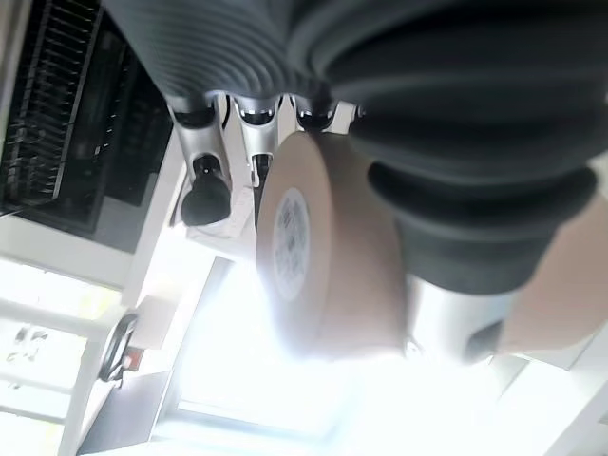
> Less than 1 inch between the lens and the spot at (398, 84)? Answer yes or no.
No.
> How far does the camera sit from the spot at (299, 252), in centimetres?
It's roughly 9.6 centimetres from the lens.
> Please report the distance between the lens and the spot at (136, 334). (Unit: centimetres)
Its depth is about 100.2 centimetres.
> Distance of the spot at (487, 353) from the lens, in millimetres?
I'd estimate 76 millimetres.
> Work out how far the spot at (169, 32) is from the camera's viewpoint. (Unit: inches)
About 2.7 inches from the camera.
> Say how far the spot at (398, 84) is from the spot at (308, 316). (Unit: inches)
About 2.5 inches, straight-line.
